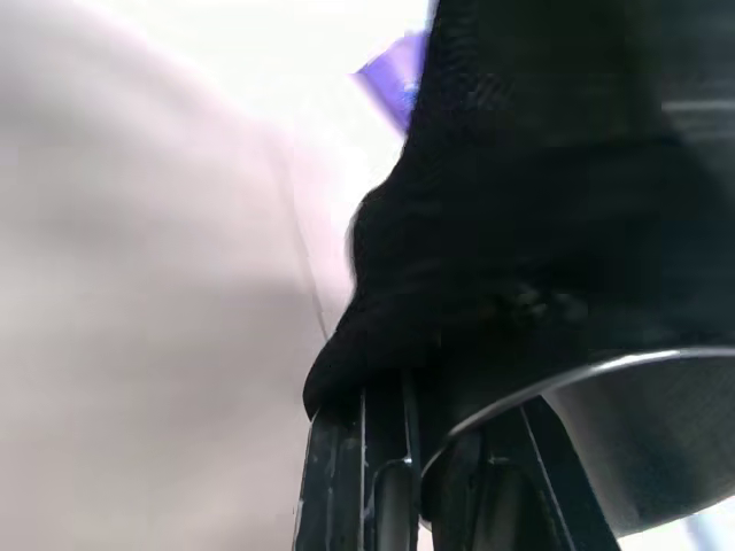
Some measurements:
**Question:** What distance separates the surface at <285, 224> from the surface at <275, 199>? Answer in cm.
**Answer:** 1.4 centimeters

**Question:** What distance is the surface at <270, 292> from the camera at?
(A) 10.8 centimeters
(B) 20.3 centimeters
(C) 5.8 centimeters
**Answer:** B

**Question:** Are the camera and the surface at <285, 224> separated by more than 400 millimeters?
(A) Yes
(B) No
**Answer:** B

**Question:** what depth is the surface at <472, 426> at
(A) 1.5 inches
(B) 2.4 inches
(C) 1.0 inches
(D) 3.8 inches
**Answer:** B

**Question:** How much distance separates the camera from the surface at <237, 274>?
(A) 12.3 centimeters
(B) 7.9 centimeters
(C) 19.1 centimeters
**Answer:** C

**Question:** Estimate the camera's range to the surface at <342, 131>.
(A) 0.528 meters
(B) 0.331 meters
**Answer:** B

